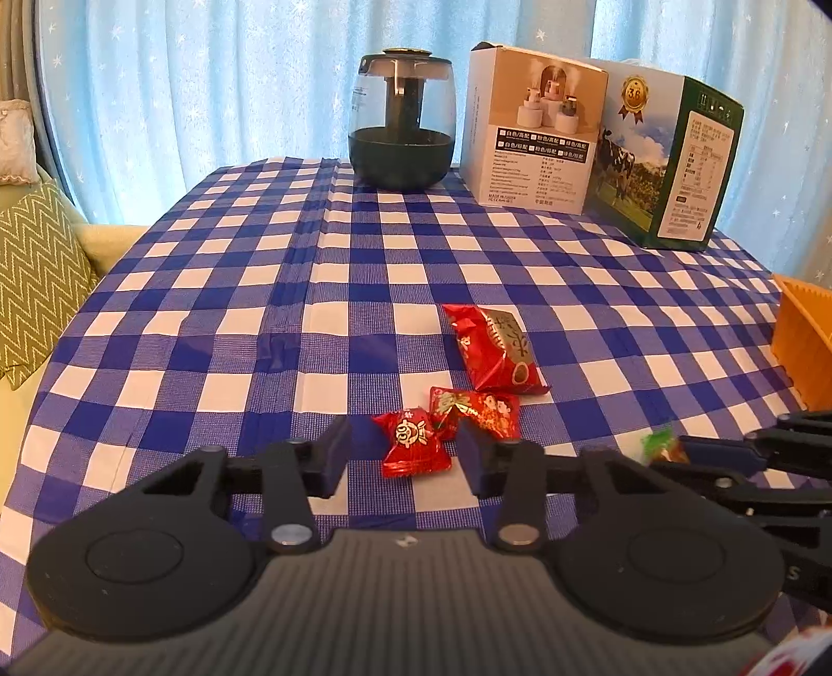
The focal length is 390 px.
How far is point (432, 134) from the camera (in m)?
0.416
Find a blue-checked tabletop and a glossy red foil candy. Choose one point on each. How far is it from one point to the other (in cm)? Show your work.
Blue-checked tabletop: pixel (260, 333), depth ≈ 22.5 cm
Glossy red foil candy: pixel (412, 442), depth ≈ 16.2 cm
Difference across the image ≈ 10.2 cm
Depth difference = 22.5 - 16.2 = 6.3 cm
Distance = sqrt(difference across the image^2 + depth difference^2) = sqrt(10.2^2 + 6.3^2) = 12.0 cm
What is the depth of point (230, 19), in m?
0.525
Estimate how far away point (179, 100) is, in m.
0.632
